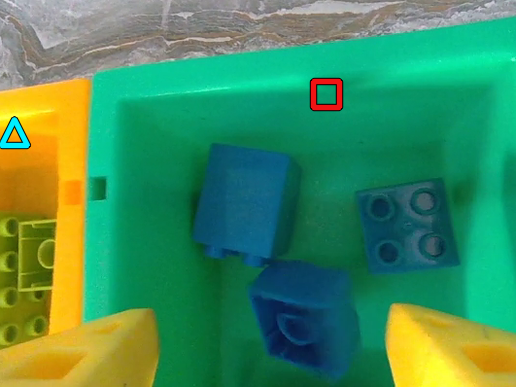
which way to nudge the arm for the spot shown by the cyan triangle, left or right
Left

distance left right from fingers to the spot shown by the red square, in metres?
Right by 0.015 metres

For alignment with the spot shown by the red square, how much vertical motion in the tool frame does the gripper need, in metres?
Up by 0.049 metres

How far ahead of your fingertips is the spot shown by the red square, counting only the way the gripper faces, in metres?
~0.035 metres

